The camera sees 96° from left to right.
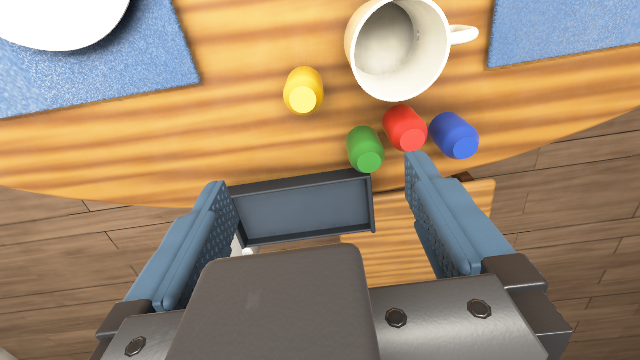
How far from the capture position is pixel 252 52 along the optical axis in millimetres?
331

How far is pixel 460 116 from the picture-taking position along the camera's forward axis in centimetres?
37.4

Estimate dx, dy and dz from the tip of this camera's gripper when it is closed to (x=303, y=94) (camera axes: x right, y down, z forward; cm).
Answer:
(-1.5, -9.2, 13.7)

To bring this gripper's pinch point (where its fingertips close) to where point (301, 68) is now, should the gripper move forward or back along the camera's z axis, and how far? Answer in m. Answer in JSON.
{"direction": "forward", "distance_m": 0.169}

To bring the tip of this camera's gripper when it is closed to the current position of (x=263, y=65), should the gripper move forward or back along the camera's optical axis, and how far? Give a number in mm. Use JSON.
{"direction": "forward", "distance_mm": 180}

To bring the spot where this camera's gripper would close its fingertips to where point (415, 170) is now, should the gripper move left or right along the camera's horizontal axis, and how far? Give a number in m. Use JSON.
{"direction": "right", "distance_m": 0.045}

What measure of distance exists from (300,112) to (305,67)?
0.064 metres

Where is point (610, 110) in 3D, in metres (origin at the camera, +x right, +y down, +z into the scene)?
(0.374, -0.090, 0.372)

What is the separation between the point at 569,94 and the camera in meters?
0.361

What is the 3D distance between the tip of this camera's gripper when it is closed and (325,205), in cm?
27.8

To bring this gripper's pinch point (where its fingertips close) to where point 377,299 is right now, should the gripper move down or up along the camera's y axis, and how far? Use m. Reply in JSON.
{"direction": "down", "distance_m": 0.024}

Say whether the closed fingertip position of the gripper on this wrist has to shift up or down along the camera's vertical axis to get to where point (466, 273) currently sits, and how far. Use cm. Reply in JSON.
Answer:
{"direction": "down", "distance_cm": 2.4}

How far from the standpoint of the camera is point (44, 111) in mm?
363

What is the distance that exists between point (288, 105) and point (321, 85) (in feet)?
0.137

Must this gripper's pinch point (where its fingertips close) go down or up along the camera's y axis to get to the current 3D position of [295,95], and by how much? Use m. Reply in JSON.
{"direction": "up", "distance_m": 0.091}

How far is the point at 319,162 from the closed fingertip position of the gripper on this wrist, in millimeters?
250

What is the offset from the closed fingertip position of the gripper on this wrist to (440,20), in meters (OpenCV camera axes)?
(0.101, -0.135, 0.079)

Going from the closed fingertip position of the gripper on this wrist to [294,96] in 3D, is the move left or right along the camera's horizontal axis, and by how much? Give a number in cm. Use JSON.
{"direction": "left", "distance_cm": 2.4}

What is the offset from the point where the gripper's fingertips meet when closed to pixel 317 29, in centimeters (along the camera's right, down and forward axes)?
(-0.1, -17.1, 16.1)

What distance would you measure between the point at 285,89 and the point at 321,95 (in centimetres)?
3.8
